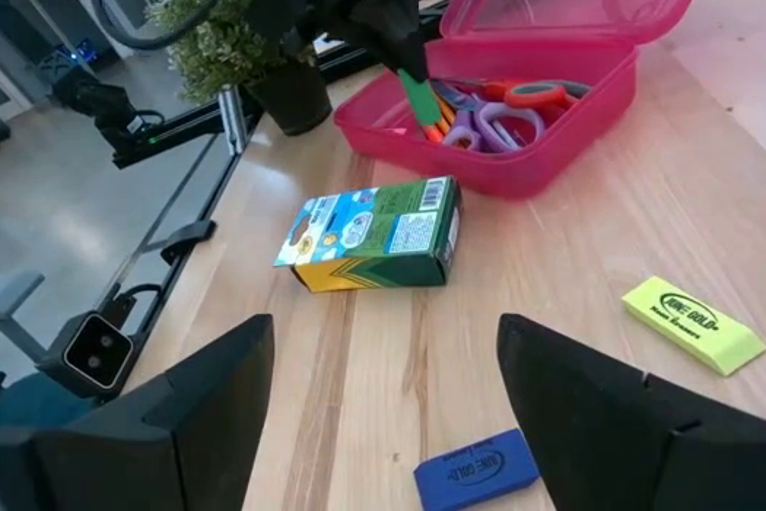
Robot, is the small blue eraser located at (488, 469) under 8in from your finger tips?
Yep
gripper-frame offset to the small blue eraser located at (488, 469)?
You'd move 5.0cm to the right, 9.4cm down and 5.1cm forward.
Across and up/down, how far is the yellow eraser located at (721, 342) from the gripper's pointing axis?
Aligning the claw with the yellow eraser located at (721, 342) in the gripper's frame takes 14.0cm to the right and 4.4cm down.
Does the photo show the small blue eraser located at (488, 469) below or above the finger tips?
In the photo, the small blue eraser located at (488, 469) is below the finger tips.
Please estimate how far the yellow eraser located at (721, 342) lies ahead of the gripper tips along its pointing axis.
The yellow eraser located at (721, 342) is 6.4cm ahead.
